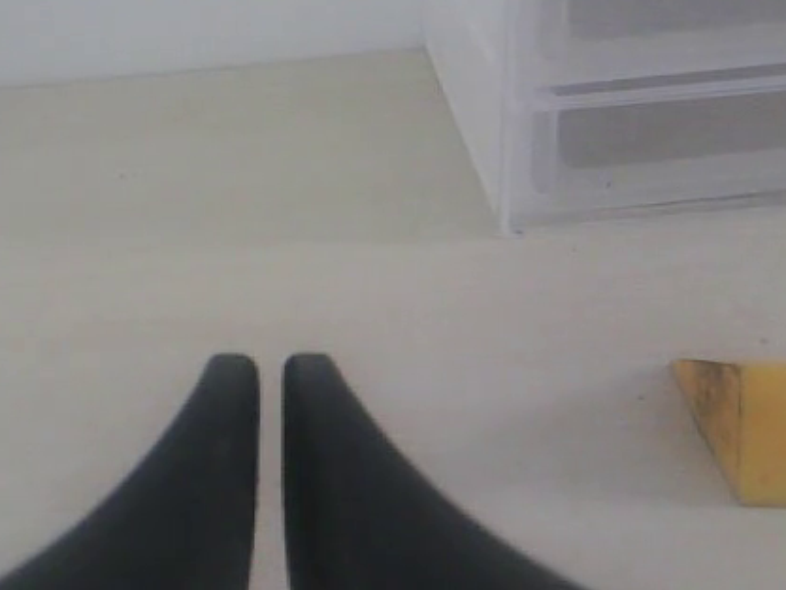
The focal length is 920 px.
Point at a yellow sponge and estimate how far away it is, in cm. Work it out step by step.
Location: (769, 428)
Edge pixels: (756, 505), (760, 362)
Apparent size = sqrt((760 - 756)^2 + (505 - 362)^2) = 143 px
Physical size ≈ 5.1 cm
Depth = focal length * physical size / apparent size = 920 * 5.1 / 143 = 32.8 cm
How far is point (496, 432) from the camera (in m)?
0.362
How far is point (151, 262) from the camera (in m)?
0.487
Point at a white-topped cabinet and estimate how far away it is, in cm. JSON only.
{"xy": [660, 155], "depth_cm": 46.1}
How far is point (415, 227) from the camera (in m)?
0.489
